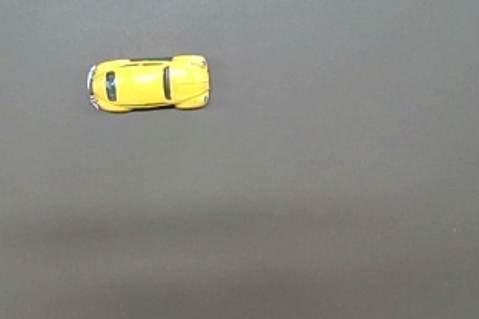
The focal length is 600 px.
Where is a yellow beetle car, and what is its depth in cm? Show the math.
Pixel: (122, 86)
Endpoints: (88, 85), (209, 82)
Apparent span = √((209 − 88)² + (85 − 82)²) = 121 px
Real span ≈ 10.9 cm
Distance = focal length × real span / apparent span = 600 × 10.9 / 121 = 54.0 cm
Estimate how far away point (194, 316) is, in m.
0.59
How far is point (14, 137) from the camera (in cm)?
56.2
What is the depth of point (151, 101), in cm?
53.2
